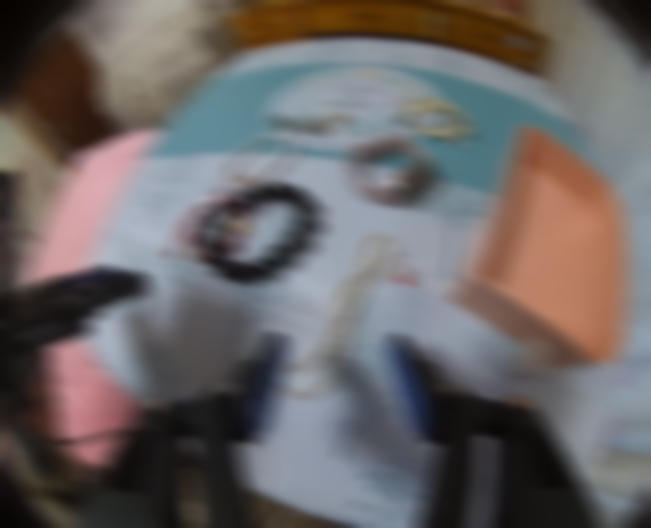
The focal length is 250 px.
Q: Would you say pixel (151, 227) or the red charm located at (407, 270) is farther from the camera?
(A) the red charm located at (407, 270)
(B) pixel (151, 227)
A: B
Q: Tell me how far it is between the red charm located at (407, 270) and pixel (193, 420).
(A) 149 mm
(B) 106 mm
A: A
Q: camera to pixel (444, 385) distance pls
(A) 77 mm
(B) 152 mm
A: A
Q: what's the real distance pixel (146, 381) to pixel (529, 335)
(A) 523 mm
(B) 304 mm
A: B
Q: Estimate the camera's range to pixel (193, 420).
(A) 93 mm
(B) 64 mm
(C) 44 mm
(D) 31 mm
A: B
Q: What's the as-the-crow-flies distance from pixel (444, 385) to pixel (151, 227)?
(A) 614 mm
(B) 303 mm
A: B
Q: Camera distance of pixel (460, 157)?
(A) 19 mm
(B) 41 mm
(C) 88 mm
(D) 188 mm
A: D
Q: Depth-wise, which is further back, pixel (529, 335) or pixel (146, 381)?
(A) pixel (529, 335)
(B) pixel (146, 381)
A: B
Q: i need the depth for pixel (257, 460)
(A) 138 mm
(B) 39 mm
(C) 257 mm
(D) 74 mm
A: A
